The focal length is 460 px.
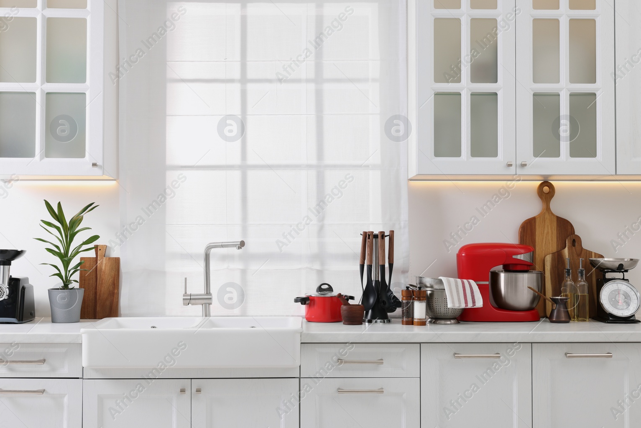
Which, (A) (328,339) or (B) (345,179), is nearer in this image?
(A) (328,339)

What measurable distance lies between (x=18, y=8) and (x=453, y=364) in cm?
249

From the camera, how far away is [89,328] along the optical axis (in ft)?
6.06

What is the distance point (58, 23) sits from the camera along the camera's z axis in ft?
6.86

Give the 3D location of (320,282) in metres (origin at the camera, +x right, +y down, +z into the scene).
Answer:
(0.00, 0.35, 2.31)

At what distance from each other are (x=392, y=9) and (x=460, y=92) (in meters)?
0.60

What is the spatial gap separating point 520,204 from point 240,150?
150 cm

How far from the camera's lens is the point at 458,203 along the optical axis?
2410 mm

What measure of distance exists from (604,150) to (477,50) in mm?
743

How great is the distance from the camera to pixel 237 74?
7.67ft

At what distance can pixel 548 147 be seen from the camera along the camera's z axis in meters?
2.14

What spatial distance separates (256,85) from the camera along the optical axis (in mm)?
2344

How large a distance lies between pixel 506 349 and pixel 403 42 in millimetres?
1534

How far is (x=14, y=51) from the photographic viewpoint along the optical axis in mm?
2078

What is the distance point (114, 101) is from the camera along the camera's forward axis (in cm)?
226

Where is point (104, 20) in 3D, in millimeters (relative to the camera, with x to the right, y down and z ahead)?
(-1012, -903, 2117)

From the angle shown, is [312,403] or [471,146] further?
[471,146]

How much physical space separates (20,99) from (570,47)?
8.39 feet

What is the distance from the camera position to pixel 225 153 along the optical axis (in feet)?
7.65

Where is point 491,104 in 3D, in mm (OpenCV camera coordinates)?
(802, -513, 2147)

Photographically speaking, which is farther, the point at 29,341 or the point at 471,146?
the point at 471,146
